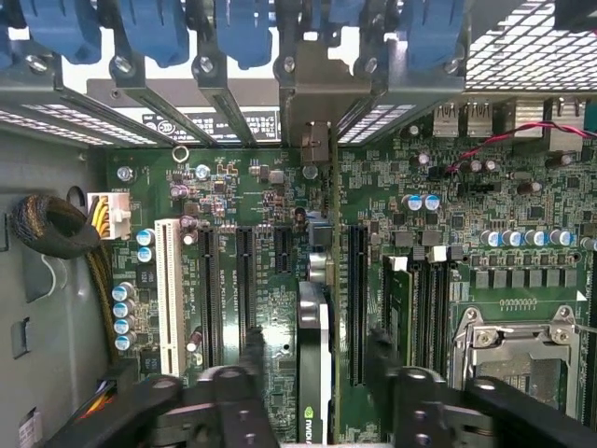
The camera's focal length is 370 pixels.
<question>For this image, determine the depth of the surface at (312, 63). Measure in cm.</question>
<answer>Maybe 9.2 cm.</answer>
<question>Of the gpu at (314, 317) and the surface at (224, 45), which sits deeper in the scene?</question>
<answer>The farther one is the gpu at (314, 317).</answer>
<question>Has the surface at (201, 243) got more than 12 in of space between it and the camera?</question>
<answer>No.</answer>
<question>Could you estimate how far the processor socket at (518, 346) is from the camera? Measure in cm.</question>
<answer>Maybe 20.9 cm.</answer>
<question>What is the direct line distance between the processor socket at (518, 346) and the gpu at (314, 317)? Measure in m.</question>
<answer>0.144 m</answer>
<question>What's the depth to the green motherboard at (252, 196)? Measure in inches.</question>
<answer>The green motherboard at (252, 196) sits about 7.9 in away.</answer>
